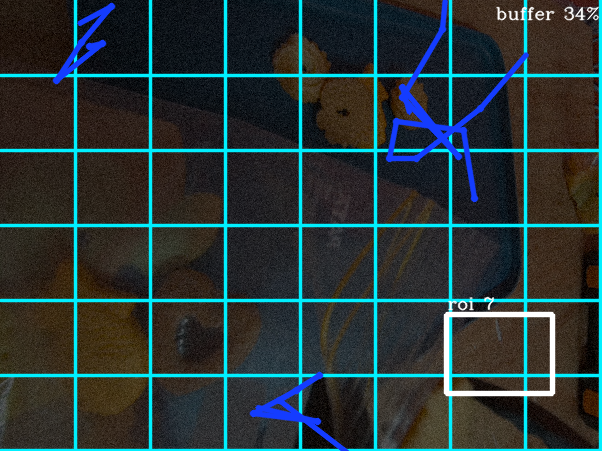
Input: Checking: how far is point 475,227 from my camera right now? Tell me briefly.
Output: Depth: 31.0 cm.
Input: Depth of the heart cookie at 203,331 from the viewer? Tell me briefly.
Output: Looks like 16.4 cm.
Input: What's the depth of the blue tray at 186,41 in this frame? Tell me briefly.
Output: It's 17.5 cm away.
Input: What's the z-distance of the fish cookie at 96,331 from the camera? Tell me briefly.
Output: The depth is 14.1 cm.
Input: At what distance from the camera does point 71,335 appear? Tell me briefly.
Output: About 14.0 cm from the camera.
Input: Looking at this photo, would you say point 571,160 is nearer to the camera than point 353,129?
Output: nope
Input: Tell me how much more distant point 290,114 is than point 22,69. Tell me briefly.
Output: Roughly 6.3 cm.
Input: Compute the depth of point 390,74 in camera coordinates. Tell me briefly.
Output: 24.9 cm from the camera.
